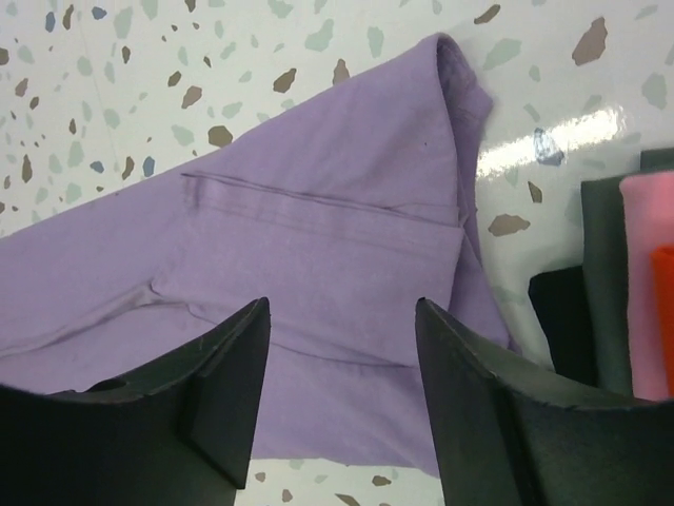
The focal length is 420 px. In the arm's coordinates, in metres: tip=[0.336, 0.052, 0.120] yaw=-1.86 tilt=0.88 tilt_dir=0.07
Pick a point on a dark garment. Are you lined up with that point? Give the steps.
Dark garment: pixel (558, 297)
Spot straight below the gripper: (414, 276)
Offset right in the picture ~ 0.076 m
Offset up in the picture ~ -0.003 m
Picture right, in the arm's axes = (cos(yaw), sin(yaw)) = (cos(-1.86), sin(-1.86)) = (-0.285, -0.958)
Picture up, in the arm's axes = (-sin(yaw), cos(yaw)) = (0.958, -0.285)
Move = offset right * picture right + offset up * picture up = 0.076 * (-0.285, -0.958) + (-0.003) * (0.958, -0.285) = (-0.025, -0.072) m
Goal = tip + move = (0.336, 0.052) + (-0.025, -0.072) = (0.311, -0.020) m
Length of the move = sqrt((-0.025)**2 + (-0.072)**2) = 0.076 m
Lined up (within 0.02 m)? 0.076 >= 0.02, so no
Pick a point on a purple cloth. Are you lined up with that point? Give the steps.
Purple cloth: pixel (335, 213)
Spot straight below the gripper: (414, 276)
Offset right in the picture ~ -0.051 m
Offset up in the picture ~ 0.038 m
Picture right, in the arm's axes = (cos(yaw), sin(yaw)) = (cos(-1.86), sin(-1.86)) = (-0.285, -0.958)
Picture up, in the arm's axes = (-sin(yaw), cos(yaw)) = (0.958, -0.285)
Move = offset right * picture right + offset up * picture up = -0.051 * (-0.285, -0.958) + 0.038 * (0.958, -0.285) = (0.051, 0.038) m
Goal = tip + move = (0.336, 0.052) + (0.051, 0.038) = (0.387, 0.090) m
Length of the move = sqrt(0.051**2 + 0.038**2) = 0.064 m
Lined up (within 0.02 m)? 0.064 >= 0.02, so no
